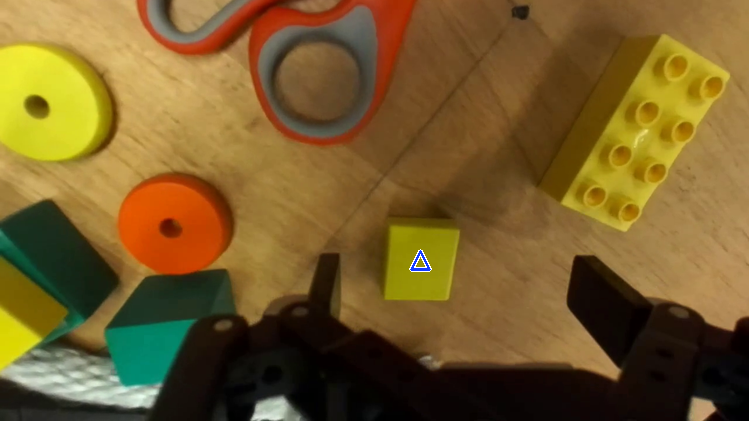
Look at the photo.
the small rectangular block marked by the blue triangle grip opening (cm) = 2.8
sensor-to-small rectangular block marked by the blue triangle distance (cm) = 16.9
